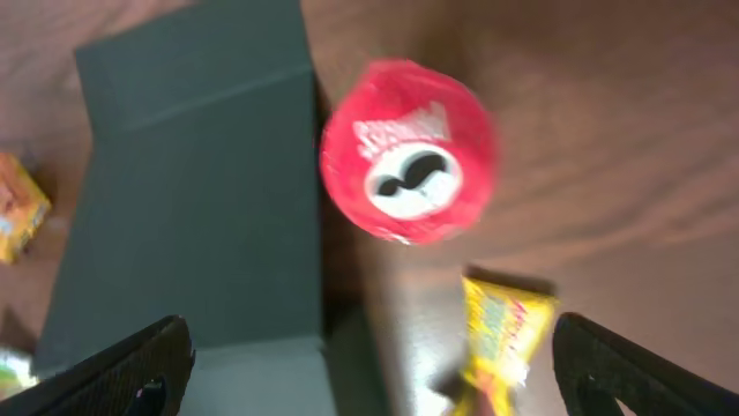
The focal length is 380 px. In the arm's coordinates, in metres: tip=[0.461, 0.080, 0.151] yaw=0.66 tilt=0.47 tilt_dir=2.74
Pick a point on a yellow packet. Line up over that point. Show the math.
Yellow packet: at (501, 335)
Spot straight below the gripper: (424, 253)
Offset right in the picture ≈ 0.048 m
Offset up in the picture ≈ -0.044 m
Picture right, in the arm's axes = (cos(yaw), sin(yaw)) = (cos(0.66), sin(0.66)) = (0.790, 0.613)
Picture up, in the arm's axes = (-sin(yaw), cos(yaw)) = (-0.613, 0.790)
Move = offset right · picture right + offset up · picture up = 0.048 · (0.790, 0.613) + (-0.044) · (-0.613, 0.790) = (0.065, -0.005) m
Goal = tip + move = (0.461, 0.080) + (0.065, -0.005) = (0.526, 0.075) m
Distance to move = √(0.065² + (-0.005)²) = 0.065 m
Lined up already (within 0.02 m)? 0.065 ≥ 0.02, so no
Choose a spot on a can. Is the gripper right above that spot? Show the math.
Can: at (407, 150)
Spot straight below the gripper: (424, 253)
Offset right in the picture ≈ 0.002 m
Offset up in the picture ≈ 0.057 m
Picture right, in the arm's axes = (cos(yaw), sin(yaw)) = (cos(0.66), sin(0.66)) = (0.790, 0.613)
Picture up, in the arm's axes = (-sin(yaw), cos(yaw)) = (-0.613, 0.790)
Move = offset right · picture right + offset up · picture up = 0.002 · (0.790, 0.613) + 0.057 · (-0.613, 0.790) = (-0.033, 0.046) m
Goal = tip + move = (0.461, 0.080) + (-0.033, 0.046) = (0.428, 0.126) m
Distance to move = √((-0.033)² + 0.046²) = 0.057 m
Lined up (within 0.02 m)? 0.057 ≥ 0.02, so no
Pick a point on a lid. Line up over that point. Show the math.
Lid: at (198, 184)
Spot straight below the gripper: (424, 253)
Offset right in the picture ≈ -0.146 m
Offset up in the picture ≈ 0.045 m
Picture right, in the arm's axes = (cos(yaw), sin(yaw)) = (cos(0.66), sin(0.66)) = (0.790, 0.613)
Picture up, in the arm's axes = (-sin(yaw), cos(yaw)) = (-0.613, 0.790)
Move = offset right · picture right + offset up · picture up = -0.146 · (0.790, 0.613) + 0.045 · (-0.613, 0.790) = (-0.143, -0.054) m
Goal = tip + move = (0.461, 0.080) + (-0.143, -0.054) = (0.318, 0.026) m
Distance to move = √((-0.143)² + (-0.054)²) = 0.153 m
Lined up already (within 0.02 m)? 0.153 ≥ 0.02, so no
